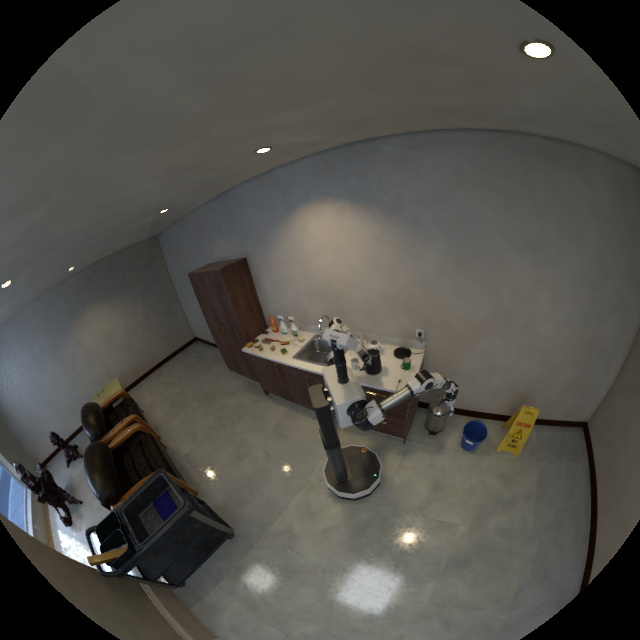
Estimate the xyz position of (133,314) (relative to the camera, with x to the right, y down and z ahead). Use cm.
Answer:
(-415.3, -12.2, 387.2)

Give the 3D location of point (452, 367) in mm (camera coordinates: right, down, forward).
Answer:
(1364, 489, 2033)

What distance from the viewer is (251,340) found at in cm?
306.9

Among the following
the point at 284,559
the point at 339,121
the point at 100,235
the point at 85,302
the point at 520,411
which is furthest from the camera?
the point at 85,302

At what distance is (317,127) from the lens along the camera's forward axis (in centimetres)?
106.0

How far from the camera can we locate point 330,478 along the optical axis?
1743 millimetres

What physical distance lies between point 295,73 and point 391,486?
2910 mm

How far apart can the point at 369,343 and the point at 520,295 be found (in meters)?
1.52

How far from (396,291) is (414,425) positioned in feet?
5.20

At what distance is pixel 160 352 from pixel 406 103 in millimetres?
6039

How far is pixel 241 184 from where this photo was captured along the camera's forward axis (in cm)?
226.4

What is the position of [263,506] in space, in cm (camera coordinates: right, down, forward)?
(-57.8, 190.9, 172.7)

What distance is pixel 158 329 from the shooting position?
175.08 inches

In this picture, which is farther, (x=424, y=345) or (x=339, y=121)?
(x=424, y=345)

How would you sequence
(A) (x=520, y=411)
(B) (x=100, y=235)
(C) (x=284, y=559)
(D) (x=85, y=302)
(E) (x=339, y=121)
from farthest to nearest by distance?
(D) (x=85, y=302) > (B) (x=100, y=235) > (A) (x=520, y=411) > (C) (x=284, y=559) > (E) (x=339, y=121)

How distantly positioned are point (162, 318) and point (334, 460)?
5.04 metres

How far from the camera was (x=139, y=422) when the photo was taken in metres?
2.32

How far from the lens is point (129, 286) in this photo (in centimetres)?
371.9

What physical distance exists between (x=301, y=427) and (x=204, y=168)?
2.90 meters

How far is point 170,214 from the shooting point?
8.319 feet

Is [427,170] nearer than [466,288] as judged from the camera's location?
Yes

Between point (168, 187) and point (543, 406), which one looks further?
point (543, 406)

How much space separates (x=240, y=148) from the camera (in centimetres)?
113.5
